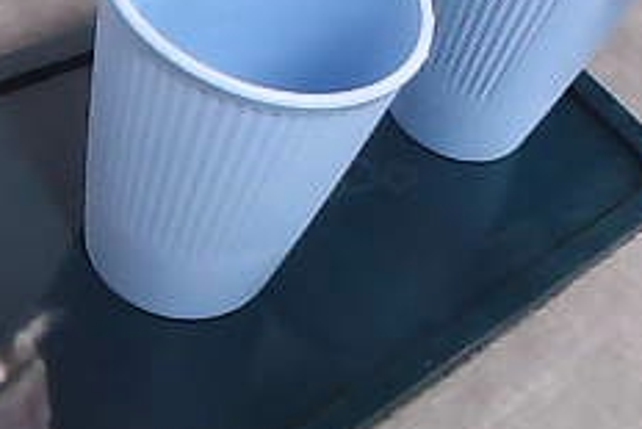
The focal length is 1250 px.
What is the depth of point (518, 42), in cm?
40.2
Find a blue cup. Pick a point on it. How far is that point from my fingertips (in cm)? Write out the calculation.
Where the fingertips would meet: pixel (492, 375), depth ≈ 12.3 cm
Blue cup: pixel (261, 31), depth ≈ 37.3 cm
Forward = object depth - fingertip depth = 37.3 - 12.3 = 25.0 cm
Right of the fingertips ≈ -6.7 cm
Down from the fingertips ≈ -4.2 cm
Distance = √(forward² + right² + down²) = √(25.0² + (-6.7)² + (-4.2)²) = 26.2 cm
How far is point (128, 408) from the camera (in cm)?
34.5
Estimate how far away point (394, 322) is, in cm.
39.6
